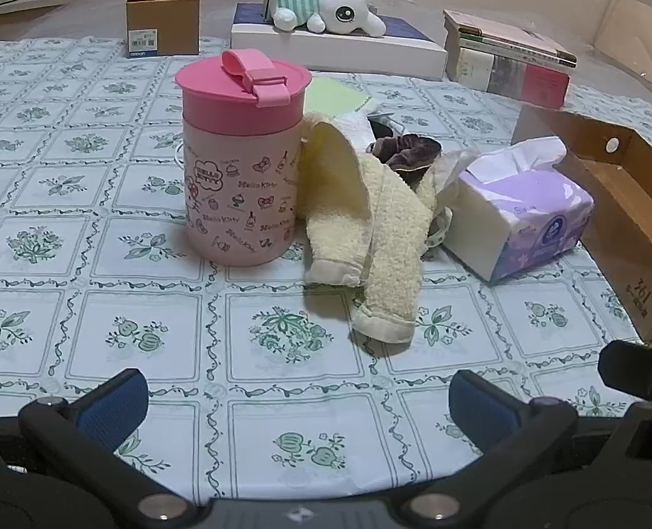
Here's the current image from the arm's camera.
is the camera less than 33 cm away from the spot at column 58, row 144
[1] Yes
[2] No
[2]
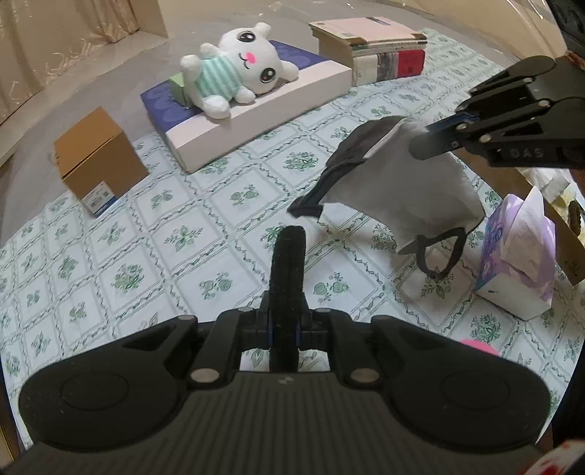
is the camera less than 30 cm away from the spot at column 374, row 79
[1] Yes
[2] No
[2]
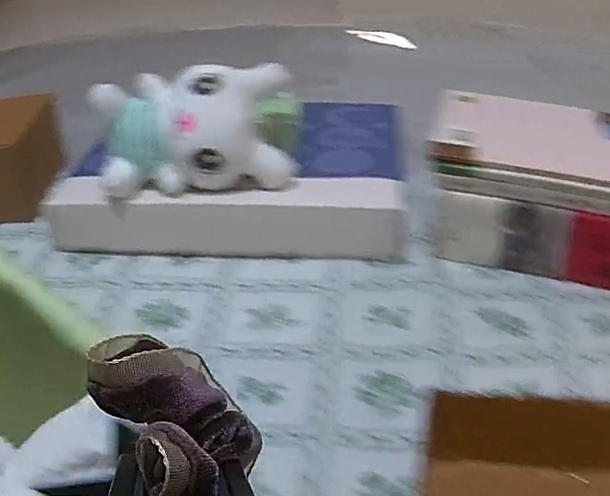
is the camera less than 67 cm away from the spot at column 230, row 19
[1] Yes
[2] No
[2]
